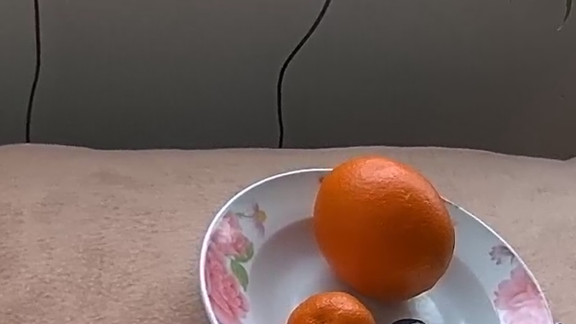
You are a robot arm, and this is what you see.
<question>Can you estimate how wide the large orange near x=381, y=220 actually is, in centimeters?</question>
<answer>6.3 cm</answer>
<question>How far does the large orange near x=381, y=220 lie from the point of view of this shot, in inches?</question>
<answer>9.1 in</answer>
